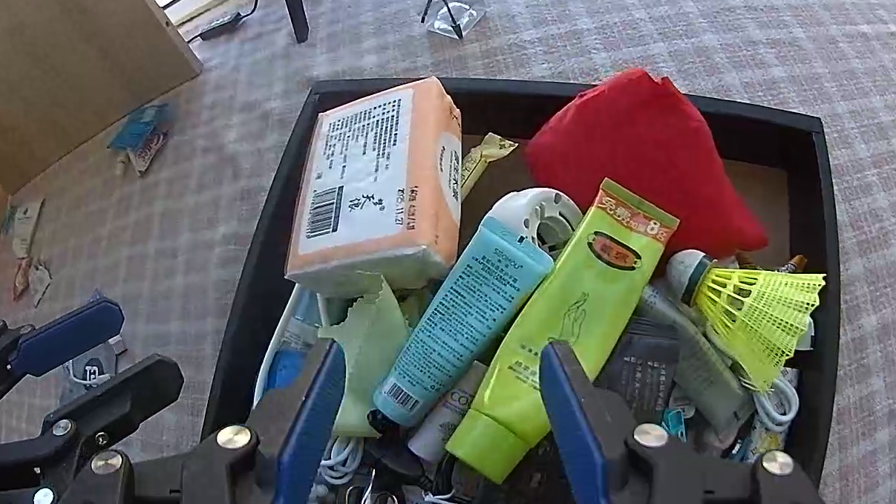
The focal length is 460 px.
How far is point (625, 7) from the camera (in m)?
0.333
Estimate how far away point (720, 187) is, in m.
0.211
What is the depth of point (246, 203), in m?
0.363
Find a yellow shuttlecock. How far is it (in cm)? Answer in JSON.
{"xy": [759, 315], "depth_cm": 16.3}
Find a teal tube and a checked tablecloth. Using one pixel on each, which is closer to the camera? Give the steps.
Teal tube: at (466, 322), depth ~ 20.4 cm
Checked tablecloth: at (811, 33), depth ~ 27.5 cm
Comparison: 20.4 < 27.5
Closer: teal tube
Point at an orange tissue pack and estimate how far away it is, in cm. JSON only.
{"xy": [381, 196], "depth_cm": 22.3}
